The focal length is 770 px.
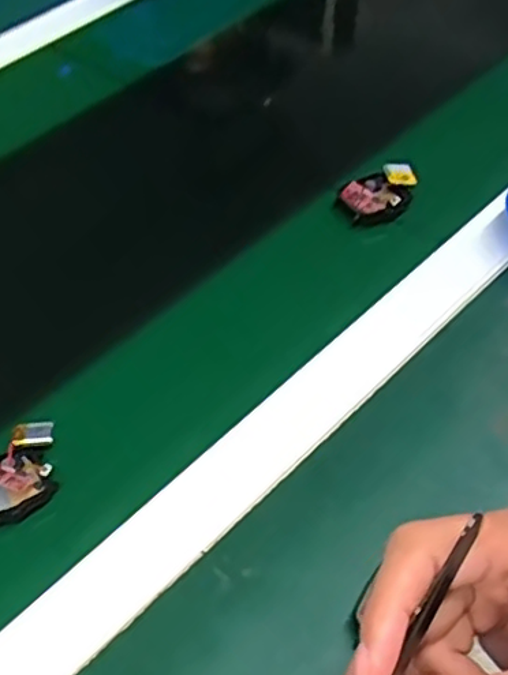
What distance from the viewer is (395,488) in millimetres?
389

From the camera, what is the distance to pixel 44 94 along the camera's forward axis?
0.686 m

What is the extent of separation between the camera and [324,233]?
1.784 ft

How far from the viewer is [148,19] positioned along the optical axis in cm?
80.4

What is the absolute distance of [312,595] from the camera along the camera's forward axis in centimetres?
34.5

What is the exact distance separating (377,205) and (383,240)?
2.6 cm

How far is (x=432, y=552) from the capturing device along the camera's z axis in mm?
233

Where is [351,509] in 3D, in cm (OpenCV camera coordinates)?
(4.9, 8.8, 37.9)

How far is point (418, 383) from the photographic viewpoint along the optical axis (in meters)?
0.433

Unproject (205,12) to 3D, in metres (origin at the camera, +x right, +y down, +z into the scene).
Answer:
(-0.049, -0.306, 0.811)

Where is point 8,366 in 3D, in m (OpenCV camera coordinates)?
(-0.466, 0.062, 1.442)

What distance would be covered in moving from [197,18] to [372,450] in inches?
21.97

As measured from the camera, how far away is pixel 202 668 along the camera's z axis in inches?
12.50

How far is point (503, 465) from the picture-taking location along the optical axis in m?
0.396
